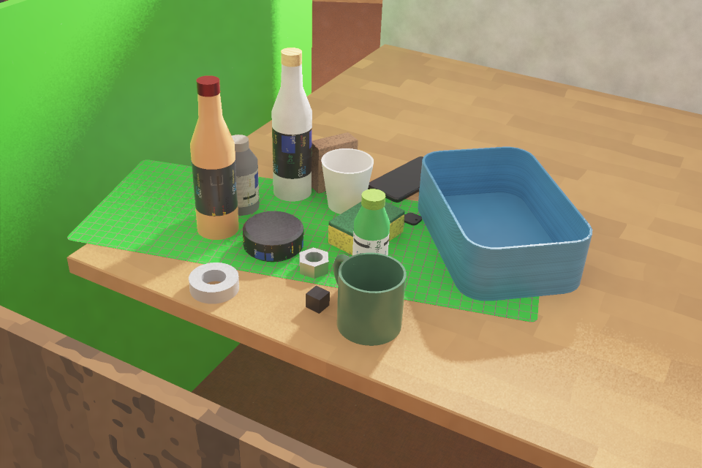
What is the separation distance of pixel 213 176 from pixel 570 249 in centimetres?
48.3

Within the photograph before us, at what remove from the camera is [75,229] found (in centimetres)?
114.3

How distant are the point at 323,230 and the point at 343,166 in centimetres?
11.9

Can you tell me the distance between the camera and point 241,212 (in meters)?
1.187

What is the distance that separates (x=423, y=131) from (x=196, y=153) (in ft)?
1.699

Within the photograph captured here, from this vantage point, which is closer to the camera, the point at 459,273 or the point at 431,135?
the point at 459,273

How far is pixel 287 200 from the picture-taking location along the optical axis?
122.9 cm

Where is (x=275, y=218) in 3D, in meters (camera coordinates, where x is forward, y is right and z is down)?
(1.123, -0.107, -0.022)

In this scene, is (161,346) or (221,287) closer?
(221,287)

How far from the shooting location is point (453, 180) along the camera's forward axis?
123.9 cm

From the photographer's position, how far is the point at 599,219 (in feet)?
4.001

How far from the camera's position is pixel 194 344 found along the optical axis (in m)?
1.862

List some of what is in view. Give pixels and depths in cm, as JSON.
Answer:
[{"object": "cup", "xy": [346, 183], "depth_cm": 116.3}]

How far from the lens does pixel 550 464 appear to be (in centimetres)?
84.1

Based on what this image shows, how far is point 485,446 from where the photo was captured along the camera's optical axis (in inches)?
70.99

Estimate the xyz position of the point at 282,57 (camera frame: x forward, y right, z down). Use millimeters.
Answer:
(1122, -97, -250)

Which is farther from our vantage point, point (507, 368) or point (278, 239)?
point (278, 239)

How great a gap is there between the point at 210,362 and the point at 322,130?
78.0 cm
